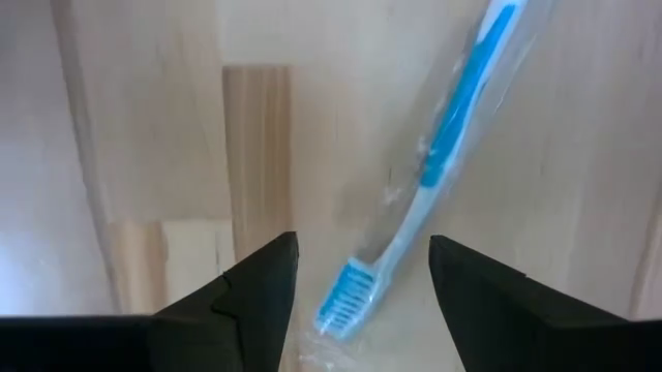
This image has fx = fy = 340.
Can the camera see the wrapped blue-and-white toothbrush right now? Return a boolean. Answer: true
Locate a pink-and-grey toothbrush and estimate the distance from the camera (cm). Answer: I don't see the pink-and-grey toothbrush anywhere in the frame.
